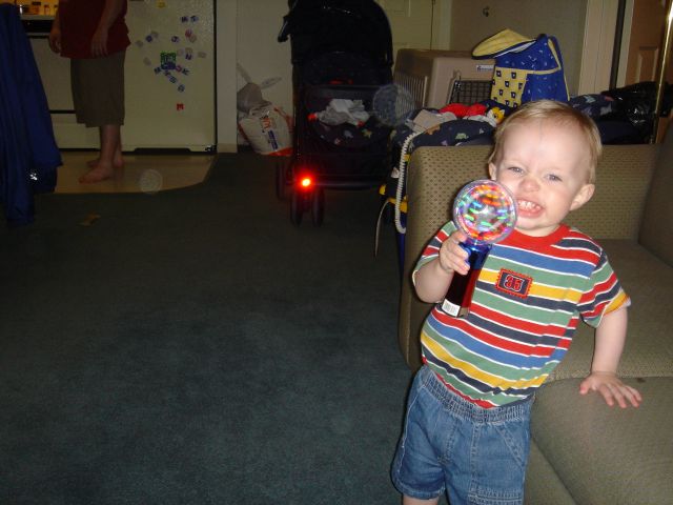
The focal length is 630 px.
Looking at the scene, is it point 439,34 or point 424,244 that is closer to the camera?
point 424,244

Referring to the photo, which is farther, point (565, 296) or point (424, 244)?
point (424, 244)

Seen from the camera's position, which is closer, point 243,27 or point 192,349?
point 192,349

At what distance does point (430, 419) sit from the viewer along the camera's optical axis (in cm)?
103

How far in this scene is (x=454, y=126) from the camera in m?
1.80

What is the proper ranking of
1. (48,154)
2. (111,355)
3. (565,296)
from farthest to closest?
(48,154)
(111,355)
(565,296)

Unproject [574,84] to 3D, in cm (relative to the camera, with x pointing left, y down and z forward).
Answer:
(-114, -80, 300)

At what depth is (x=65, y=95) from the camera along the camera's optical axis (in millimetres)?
5078

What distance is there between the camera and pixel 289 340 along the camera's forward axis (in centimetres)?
205

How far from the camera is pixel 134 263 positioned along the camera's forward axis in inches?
106

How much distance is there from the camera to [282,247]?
2.93 metres

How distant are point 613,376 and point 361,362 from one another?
0.96 metres

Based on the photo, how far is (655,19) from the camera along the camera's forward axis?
9.76 ft

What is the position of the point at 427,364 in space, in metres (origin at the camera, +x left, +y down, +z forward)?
(-0.15, 0.19, 1.06)

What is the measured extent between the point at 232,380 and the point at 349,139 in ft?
4.98

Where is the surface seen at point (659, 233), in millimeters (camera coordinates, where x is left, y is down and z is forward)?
(-832, -50, 1609)

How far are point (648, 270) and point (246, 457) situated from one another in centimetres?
106

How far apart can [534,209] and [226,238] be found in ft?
7.53

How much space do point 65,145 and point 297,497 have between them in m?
4.57

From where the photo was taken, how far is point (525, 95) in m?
1.98

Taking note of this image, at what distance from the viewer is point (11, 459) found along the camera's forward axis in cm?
145

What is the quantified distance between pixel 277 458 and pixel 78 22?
3341 mm

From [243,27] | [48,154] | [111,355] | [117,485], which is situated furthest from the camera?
[243,27]
